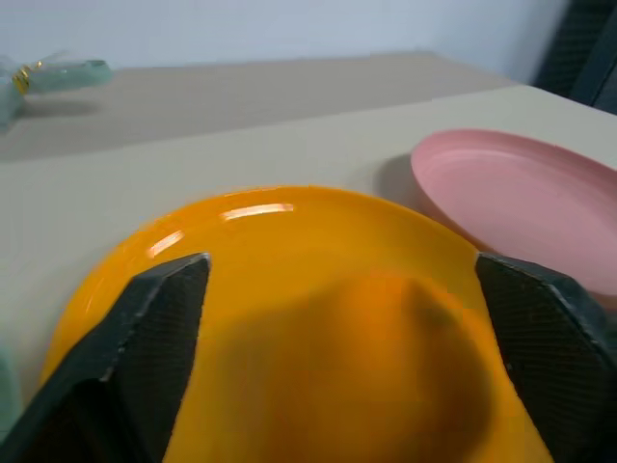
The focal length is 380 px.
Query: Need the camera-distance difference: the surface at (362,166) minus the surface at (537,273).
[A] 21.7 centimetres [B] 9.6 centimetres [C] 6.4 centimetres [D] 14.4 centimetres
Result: A
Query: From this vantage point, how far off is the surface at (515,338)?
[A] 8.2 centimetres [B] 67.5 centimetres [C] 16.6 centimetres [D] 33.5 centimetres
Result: A
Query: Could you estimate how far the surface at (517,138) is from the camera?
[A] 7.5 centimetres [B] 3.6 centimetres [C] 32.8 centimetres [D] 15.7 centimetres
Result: C
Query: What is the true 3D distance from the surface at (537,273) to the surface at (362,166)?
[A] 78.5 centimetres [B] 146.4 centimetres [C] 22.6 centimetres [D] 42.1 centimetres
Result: C
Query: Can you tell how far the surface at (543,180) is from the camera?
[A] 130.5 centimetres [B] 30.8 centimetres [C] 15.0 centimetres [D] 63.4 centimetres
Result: B
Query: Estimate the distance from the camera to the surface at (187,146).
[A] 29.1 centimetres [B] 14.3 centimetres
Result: A
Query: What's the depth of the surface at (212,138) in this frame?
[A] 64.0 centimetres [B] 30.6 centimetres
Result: B
